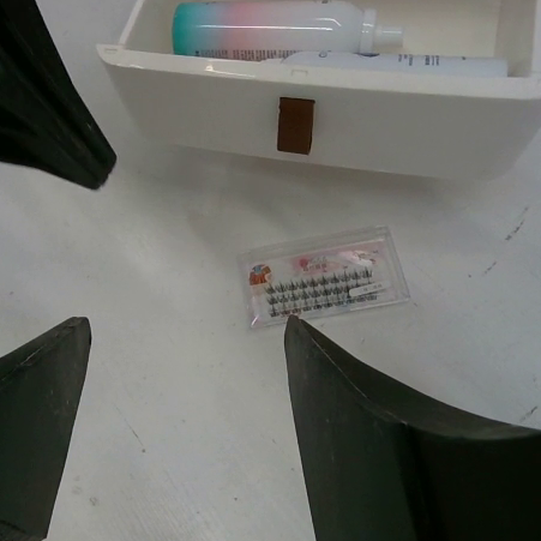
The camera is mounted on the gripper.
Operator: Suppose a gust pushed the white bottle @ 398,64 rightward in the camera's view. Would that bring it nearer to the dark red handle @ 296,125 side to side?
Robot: no
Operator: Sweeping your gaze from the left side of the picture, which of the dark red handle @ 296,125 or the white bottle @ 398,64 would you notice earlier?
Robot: the dark red handle
